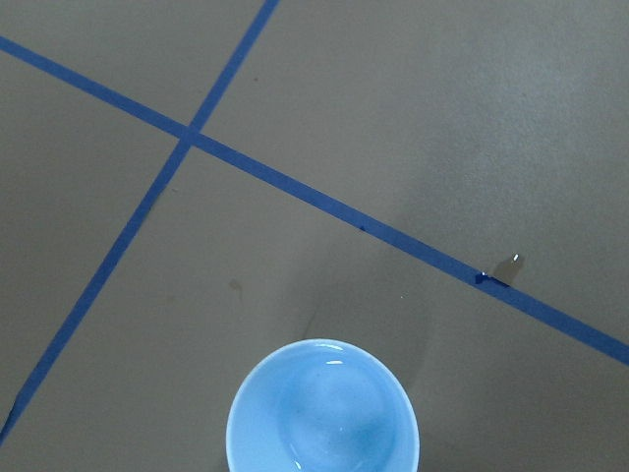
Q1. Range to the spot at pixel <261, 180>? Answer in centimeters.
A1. 29.7 centimeters.

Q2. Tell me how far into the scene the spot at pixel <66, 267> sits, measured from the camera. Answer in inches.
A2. Close to 11.9 inches.

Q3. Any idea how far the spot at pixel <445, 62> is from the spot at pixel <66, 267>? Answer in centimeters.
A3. Looks like 28.6 centimeters.

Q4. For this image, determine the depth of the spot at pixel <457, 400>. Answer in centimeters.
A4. Around 25.1 centimeters.

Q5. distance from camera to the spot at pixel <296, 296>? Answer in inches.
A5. The depth is 10.9 inches.

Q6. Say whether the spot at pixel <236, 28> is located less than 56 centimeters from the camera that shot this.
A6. Yep

